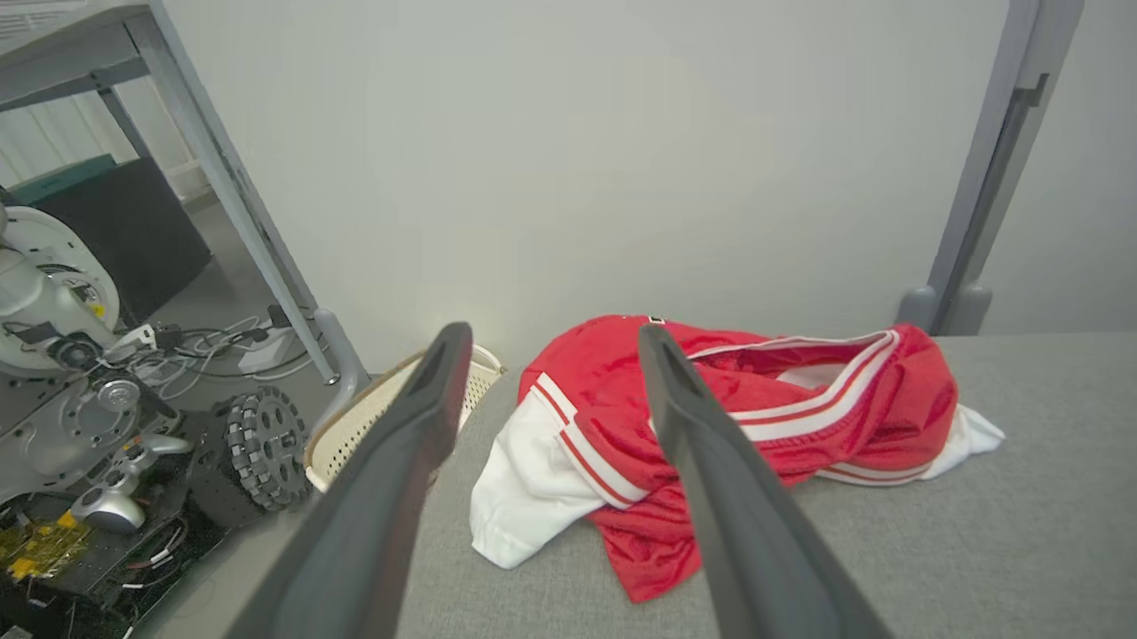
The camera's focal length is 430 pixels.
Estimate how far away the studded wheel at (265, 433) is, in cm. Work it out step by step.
True size ≈ 18.7 cm
Edge pixels: (255, 391), (284, 505)
Apparent size = √((284 - 255)² + (505 - 391)²) = 118 px
Distance = focal length · true size / apparent size = 430 · 18.7 / 118 = 68.1 cm
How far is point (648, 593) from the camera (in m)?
0.215
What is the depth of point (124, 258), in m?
1.394
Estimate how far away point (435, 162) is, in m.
0.626
